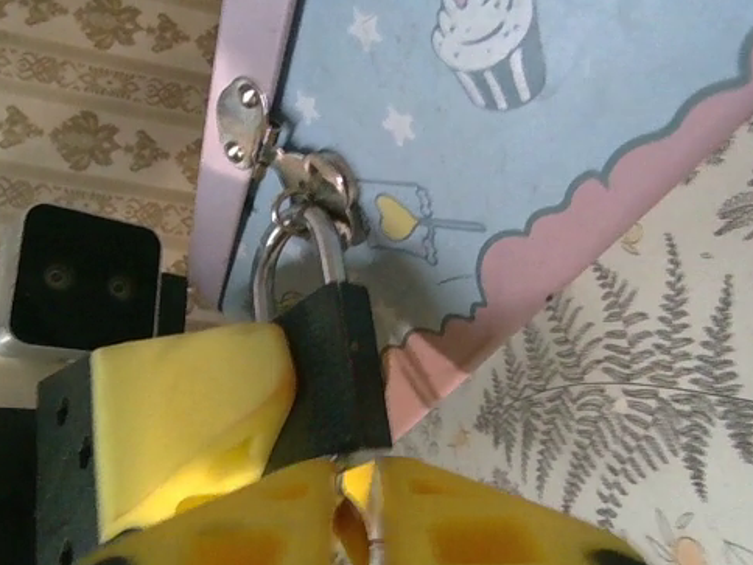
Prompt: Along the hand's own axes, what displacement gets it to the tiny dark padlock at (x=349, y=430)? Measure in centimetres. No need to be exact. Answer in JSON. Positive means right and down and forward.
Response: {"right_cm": 0, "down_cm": 0, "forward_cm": 1}

